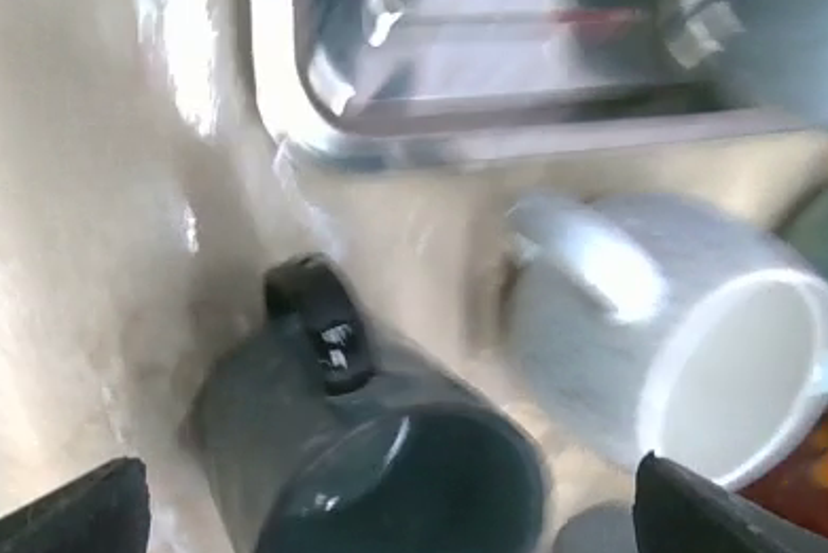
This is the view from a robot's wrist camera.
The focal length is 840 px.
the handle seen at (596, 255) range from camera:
0.230 m
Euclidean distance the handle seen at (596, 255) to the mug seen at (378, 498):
0.127 m
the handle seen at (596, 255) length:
0.051 m
